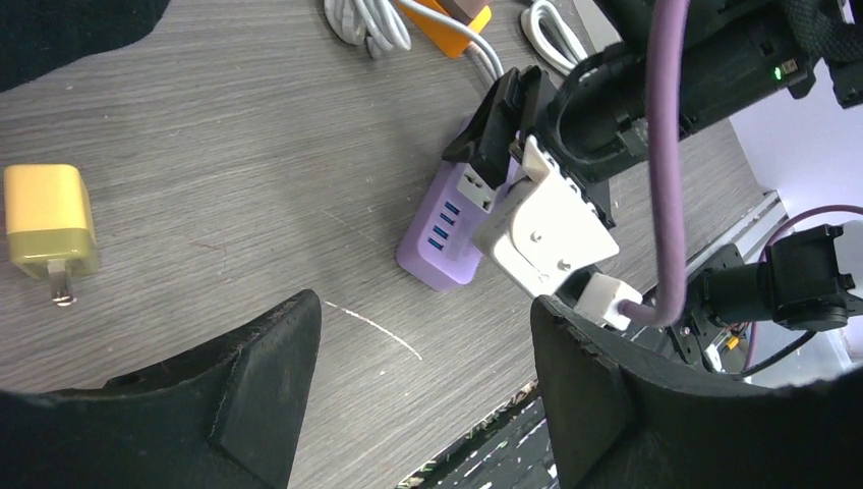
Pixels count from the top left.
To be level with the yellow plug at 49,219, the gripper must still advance 4.8 cm.
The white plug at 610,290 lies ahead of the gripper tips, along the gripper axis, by 2.4 cm.
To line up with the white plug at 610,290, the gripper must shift right.
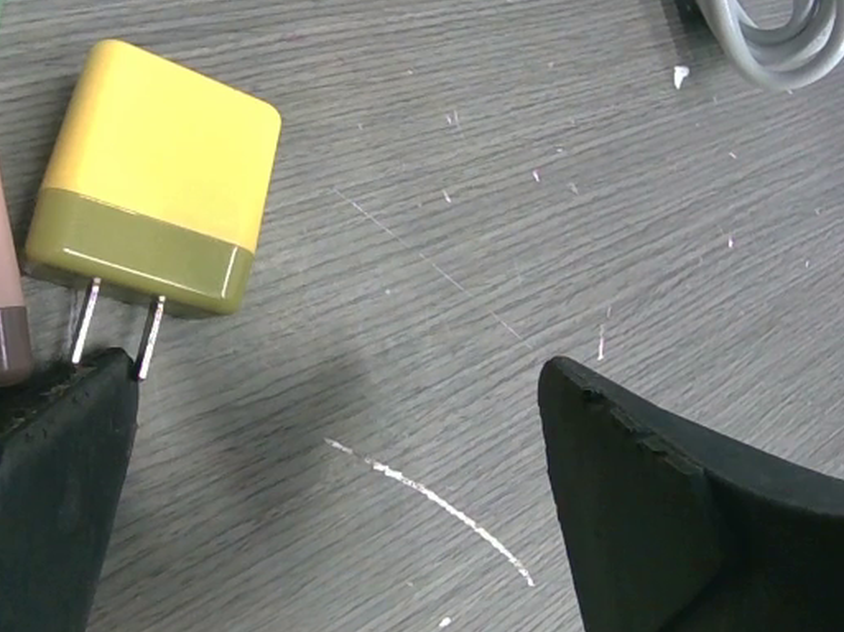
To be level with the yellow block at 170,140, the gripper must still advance 2.4 cm.
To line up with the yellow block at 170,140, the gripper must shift left.
